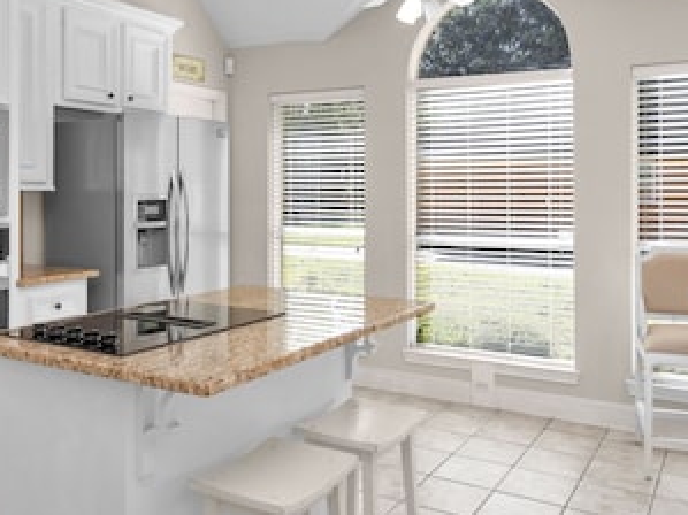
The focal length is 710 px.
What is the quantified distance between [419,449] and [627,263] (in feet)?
5.27

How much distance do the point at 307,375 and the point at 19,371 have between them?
0.95 meters

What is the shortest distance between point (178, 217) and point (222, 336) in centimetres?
236

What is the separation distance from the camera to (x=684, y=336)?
3.54m

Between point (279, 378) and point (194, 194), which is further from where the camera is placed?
point (194, 194)

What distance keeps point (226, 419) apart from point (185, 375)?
23.4 inches

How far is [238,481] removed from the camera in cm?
188

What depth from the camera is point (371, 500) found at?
2238 millimetres

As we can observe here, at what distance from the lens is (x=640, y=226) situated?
13.7 feet

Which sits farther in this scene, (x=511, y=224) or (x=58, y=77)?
(x=511, y=224)

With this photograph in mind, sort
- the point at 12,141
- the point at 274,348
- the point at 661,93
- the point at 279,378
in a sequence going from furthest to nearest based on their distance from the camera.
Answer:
the point at 661,93 → the point at 12,141 → the point at 279,378 → the point at 274,348

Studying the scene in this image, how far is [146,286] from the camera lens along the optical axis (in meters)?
4.14

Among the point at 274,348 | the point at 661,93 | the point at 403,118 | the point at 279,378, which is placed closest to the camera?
the point at 274,348

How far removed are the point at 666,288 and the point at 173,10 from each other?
362cm

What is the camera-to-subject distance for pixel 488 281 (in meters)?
4.73

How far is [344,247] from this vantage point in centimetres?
522

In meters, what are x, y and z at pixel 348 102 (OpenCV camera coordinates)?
(0.03, -1.13, 5.07)

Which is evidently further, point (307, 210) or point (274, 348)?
point (307, 210)

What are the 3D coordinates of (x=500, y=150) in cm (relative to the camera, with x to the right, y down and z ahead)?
(102, -70, 459)

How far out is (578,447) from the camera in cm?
398

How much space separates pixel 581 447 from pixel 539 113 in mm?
1986

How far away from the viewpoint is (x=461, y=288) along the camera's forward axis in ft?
15.8

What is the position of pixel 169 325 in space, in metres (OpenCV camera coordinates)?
(-0.54, 0.21, 2.22)
